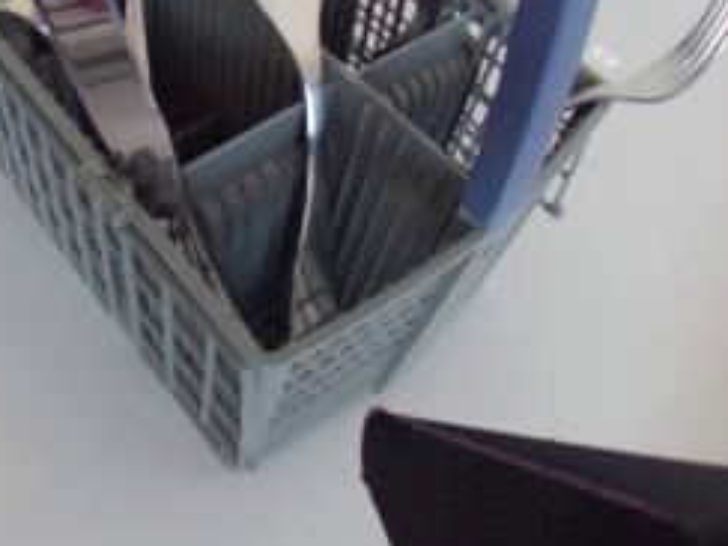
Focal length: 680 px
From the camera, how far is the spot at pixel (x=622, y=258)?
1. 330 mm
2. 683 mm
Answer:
1
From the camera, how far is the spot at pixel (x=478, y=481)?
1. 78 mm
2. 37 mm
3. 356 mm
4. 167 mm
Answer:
1
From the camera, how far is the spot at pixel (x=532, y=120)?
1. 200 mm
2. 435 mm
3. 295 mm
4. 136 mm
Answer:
4
